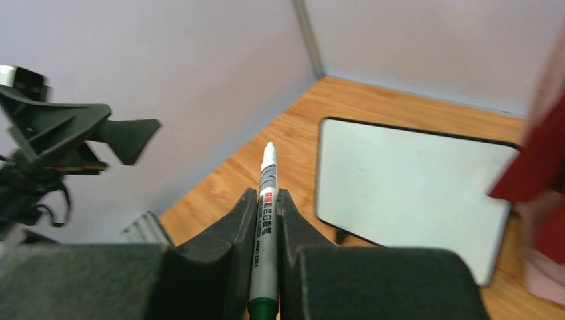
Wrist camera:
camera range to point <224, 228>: 9 cm.
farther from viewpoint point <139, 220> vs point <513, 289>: Point <139, 220>.
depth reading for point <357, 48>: 83 cm.
